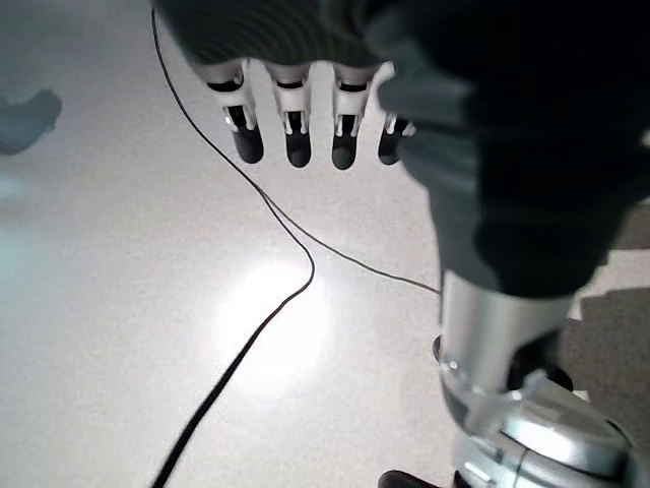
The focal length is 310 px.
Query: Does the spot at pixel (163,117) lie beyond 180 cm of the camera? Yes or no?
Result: No.
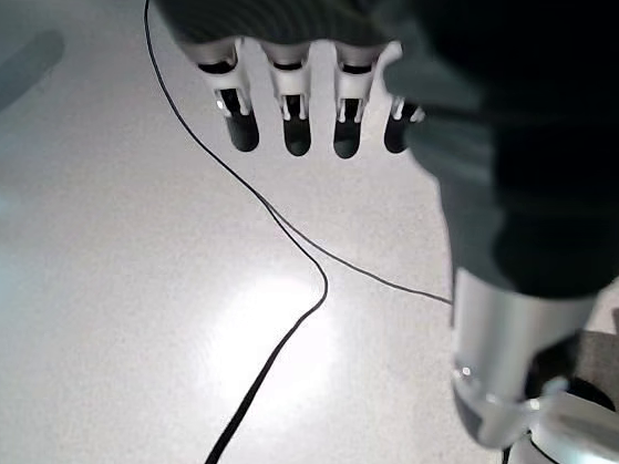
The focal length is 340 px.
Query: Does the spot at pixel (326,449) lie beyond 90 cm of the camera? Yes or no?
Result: No.
